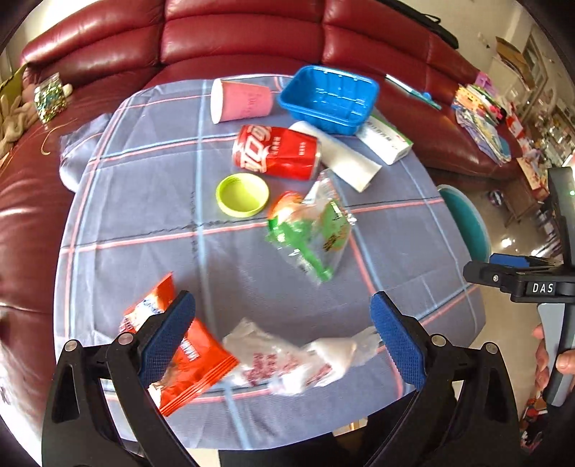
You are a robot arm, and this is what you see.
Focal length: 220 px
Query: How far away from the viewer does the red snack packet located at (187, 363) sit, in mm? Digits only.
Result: 132
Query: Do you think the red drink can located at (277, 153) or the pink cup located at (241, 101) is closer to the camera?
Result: red drink can
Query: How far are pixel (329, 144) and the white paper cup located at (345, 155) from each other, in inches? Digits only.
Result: 1.0
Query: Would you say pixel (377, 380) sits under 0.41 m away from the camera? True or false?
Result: true
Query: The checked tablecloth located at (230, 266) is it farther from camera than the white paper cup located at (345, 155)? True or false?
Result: false
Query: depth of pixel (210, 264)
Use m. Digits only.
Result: 0.206
